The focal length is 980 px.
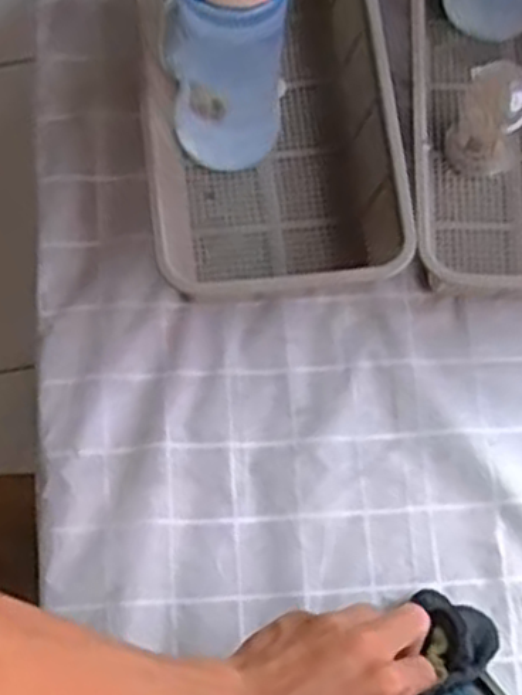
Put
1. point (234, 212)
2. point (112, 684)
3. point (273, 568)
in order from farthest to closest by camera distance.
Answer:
point (234, 212)
point (273, 568)
point (112, 684)

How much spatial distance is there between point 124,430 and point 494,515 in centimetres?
23.2

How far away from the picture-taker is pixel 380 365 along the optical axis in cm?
62.4

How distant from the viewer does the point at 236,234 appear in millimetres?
646

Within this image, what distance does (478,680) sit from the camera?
0.53 metres

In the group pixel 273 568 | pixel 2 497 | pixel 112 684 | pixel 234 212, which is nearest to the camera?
pixel 112 684

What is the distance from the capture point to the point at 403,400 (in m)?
0.62

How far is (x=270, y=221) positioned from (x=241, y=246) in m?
0.03

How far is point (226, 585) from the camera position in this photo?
0.58m

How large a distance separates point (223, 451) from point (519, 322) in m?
0.21

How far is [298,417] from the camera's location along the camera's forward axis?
0.61 metres

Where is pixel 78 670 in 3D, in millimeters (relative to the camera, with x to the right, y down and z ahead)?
(-70, 124, 371)

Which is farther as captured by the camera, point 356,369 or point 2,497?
point 2,497

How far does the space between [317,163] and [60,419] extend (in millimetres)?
242

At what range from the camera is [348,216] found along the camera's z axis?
2.140 ft

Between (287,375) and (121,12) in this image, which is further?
(121,12)

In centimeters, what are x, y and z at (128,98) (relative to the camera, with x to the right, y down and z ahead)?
(-8.8, -16.4, 66.5)

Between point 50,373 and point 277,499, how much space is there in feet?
0.53

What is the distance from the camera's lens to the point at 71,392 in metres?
0.61

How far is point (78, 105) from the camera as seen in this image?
0.67 metres

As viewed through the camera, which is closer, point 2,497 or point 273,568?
point 273,568

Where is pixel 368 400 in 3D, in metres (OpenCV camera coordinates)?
(0.067, 0.034, 0.616)

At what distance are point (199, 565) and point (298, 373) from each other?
13.5cm
